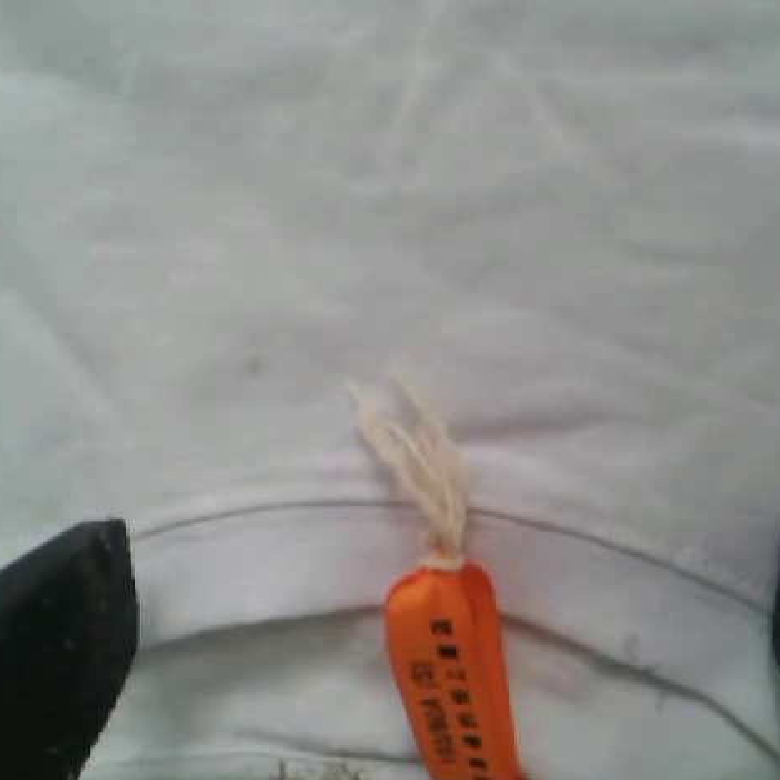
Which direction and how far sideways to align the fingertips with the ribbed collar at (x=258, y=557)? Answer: left: 3.4 cm
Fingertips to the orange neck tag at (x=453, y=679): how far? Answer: approx. 1.5 cm
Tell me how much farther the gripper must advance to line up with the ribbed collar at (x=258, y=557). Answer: approx. 1.6 cm
